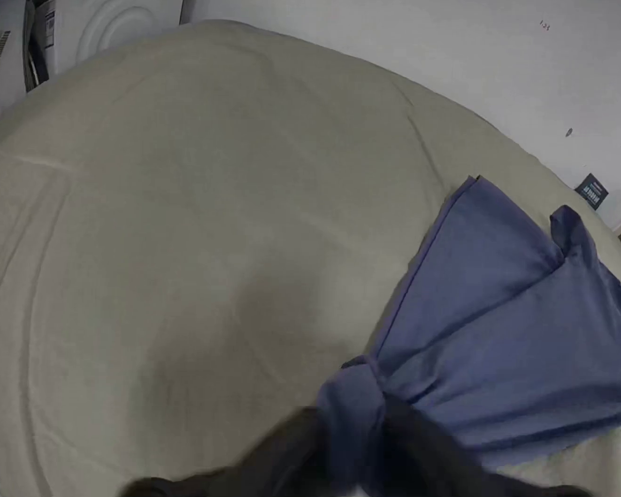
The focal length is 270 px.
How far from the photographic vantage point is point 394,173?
0.265 m

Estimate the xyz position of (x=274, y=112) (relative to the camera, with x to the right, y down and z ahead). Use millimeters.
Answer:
(-47, -160, 291)

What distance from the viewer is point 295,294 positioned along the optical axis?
0.524 feet

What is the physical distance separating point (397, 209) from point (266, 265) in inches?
5.08

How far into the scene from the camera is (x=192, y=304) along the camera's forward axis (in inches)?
5.68

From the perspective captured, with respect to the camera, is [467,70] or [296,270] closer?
[296,270]

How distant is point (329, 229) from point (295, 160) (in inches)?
3.30

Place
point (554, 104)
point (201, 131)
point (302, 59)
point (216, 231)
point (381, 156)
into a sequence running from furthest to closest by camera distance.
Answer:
point (554, 104), point (302, 59), point (381, 156), point (201, 131), point (216, 231)

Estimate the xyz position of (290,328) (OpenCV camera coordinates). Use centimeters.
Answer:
(-1.2, 4.5, 14.7)

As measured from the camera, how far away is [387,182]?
0.250 metres

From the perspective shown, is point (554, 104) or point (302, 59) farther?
point (554, 104)

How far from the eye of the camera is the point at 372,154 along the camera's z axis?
10.99 inches

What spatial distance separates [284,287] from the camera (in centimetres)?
16.1

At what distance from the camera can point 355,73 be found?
1.718 ft

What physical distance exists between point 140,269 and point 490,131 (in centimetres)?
85.5

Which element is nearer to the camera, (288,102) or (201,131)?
(201,131)

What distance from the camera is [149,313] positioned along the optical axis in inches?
5.31

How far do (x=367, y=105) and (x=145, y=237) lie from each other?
36.2 centimetres

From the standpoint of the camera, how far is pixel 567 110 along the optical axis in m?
0.589

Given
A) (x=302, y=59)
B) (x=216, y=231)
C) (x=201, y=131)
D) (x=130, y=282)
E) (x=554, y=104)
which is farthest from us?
(x=554, y=104)

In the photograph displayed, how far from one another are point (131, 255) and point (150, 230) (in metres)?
0.022

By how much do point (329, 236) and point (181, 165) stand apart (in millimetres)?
139

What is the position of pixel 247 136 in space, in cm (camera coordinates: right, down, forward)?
(-6.4, -10.9, 24.8)
